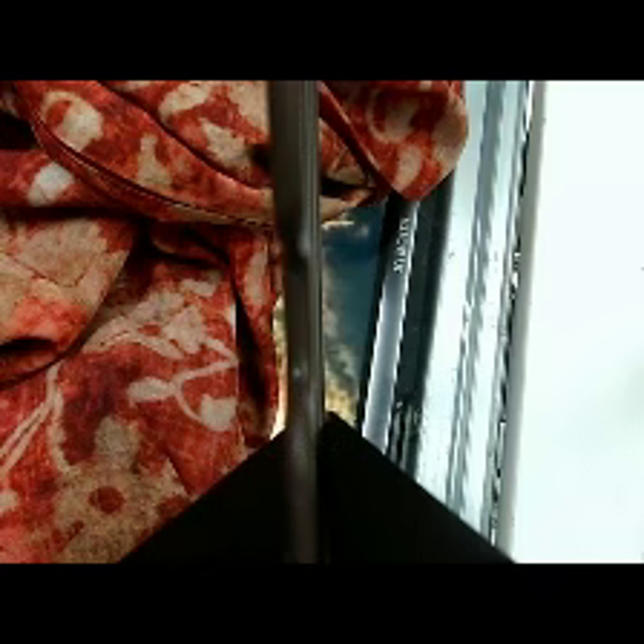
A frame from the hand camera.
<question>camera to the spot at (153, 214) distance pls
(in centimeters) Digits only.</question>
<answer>25.3</answer>
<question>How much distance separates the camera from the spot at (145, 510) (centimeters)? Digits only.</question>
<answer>21.9</answer>
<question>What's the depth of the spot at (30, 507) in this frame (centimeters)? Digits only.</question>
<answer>22.1</answer>
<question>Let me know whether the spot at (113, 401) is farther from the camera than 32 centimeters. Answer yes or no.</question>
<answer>No.</answer>
